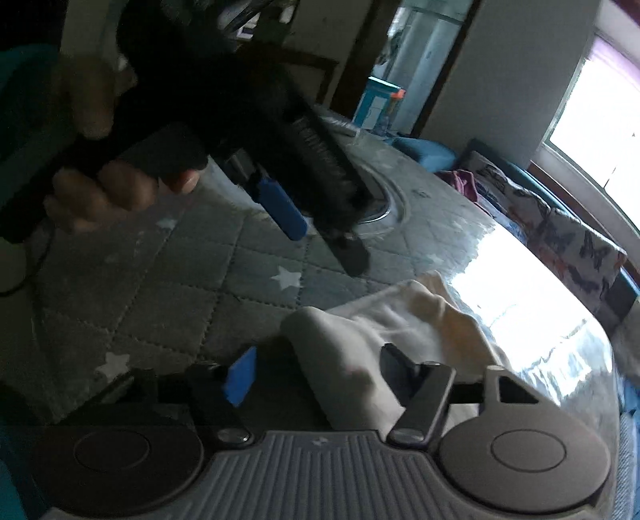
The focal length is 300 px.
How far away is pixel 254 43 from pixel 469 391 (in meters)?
2.43

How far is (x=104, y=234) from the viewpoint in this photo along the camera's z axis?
202 mm

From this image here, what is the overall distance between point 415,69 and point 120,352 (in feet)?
13.59

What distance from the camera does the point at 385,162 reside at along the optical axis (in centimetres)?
53.0

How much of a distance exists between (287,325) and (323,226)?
0.07 m

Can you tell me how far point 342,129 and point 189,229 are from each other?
1.511 feet

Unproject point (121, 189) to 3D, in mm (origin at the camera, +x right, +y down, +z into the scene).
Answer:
(-85, -38, 104)

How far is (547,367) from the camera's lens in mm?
261

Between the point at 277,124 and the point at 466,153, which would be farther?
the point at 466,153

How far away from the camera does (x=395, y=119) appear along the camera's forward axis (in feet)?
11.18

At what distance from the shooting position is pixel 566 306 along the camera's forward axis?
395 mm

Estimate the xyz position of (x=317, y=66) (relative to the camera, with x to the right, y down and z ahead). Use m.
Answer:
(-0.013, -1.689, 1.957)

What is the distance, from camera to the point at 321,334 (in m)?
0.15

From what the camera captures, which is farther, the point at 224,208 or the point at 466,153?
the point at 466,153

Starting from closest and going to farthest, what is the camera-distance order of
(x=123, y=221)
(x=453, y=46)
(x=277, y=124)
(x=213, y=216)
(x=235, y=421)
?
(x=235, y=421), (x=277, y=124), (x=123, y=221), (x=213, y=216), (x=453, y=46)

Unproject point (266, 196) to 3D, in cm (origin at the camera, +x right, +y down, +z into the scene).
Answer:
(-3.5, -5.4, 19.2)

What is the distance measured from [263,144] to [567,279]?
1.84 m

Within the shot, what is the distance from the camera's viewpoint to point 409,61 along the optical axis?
2.99 metres

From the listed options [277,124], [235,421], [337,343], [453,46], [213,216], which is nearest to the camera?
[235,421]

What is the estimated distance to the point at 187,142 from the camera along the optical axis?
0.362 feet

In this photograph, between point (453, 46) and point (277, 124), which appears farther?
point (453, 46)

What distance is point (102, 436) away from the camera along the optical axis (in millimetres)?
46

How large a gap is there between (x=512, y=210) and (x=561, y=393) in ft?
5.03
